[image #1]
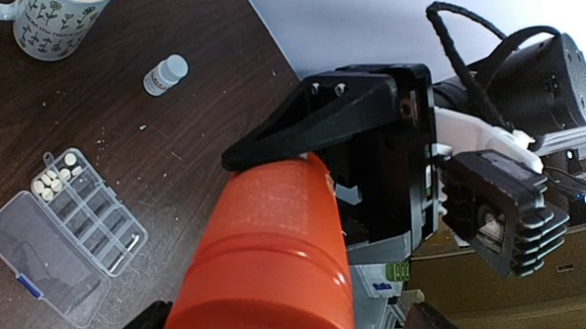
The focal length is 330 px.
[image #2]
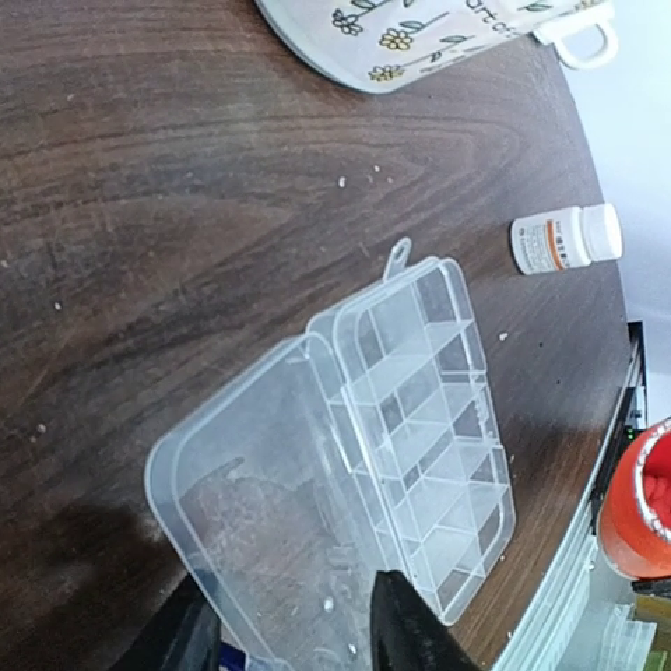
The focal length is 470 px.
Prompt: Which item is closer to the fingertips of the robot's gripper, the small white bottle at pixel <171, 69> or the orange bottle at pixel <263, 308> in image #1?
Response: the orange bottle

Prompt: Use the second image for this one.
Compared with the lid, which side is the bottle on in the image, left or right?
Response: right

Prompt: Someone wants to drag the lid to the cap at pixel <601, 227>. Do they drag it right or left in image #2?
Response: right

